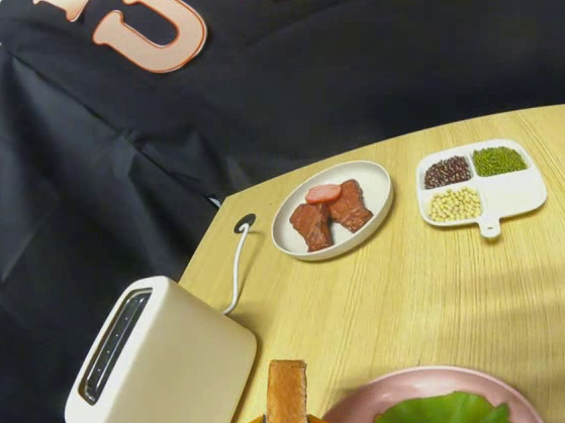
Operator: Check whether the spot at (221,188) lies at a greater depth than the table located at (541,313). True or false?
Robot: True.
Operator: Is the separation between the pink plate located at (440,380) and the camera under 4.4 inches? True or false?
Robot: False.
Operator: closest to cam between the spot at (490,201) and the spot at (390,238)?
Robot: spot at (490,201)
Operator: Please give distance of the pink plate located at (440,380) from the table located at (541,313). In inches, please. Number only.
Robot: 4.5
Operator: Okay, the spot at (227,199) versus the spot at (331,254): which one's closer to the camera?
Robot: spot at (331,254)
